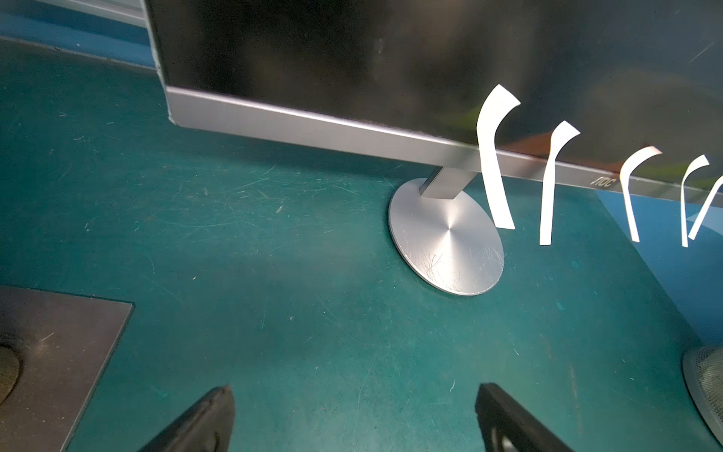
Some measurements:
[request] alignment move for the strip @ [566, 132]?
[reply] right: 135 millimetres; up: 72 millimetres
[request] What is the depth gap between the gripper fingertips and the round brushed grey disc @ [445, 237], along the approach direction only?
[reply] 266 millimetres
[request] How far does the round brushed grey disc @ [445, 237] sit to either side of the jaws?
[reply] right: 128 millimetres
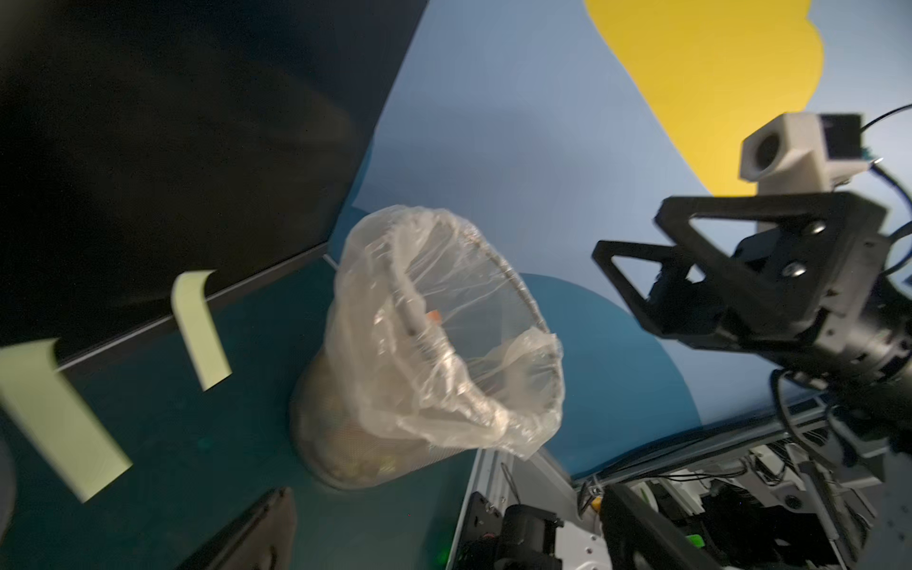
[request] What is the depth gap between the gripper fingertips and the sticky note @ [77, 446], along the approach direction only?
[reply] 39 millimetres
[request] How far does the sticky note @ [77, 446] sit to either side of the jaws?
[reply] left: 170 millimetres
